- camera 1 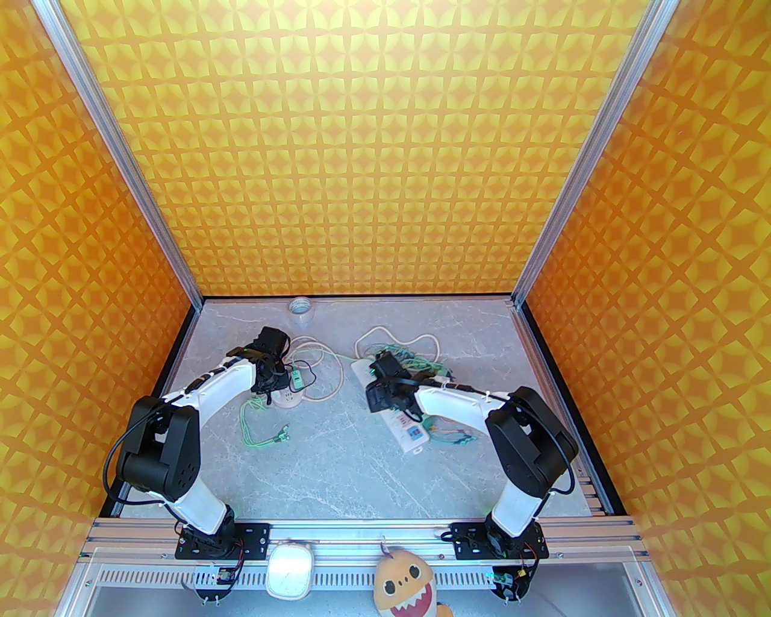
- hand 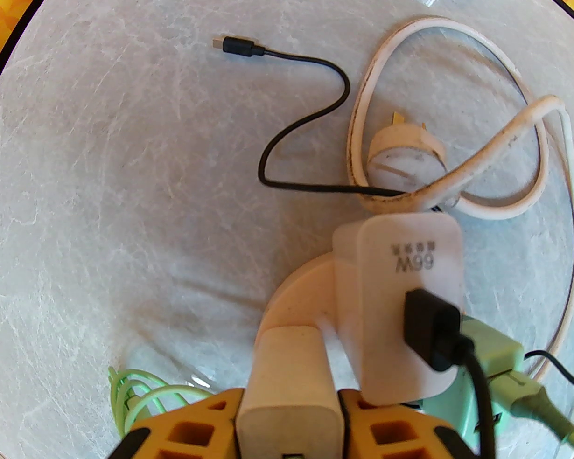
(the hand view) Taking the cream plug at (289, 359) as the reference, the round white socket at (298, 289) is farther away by 28 mm.
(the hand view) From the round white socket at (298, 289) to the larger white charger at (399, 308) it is 48 mm.
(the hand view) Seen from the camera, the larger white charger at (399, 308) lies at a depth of 67 mm.
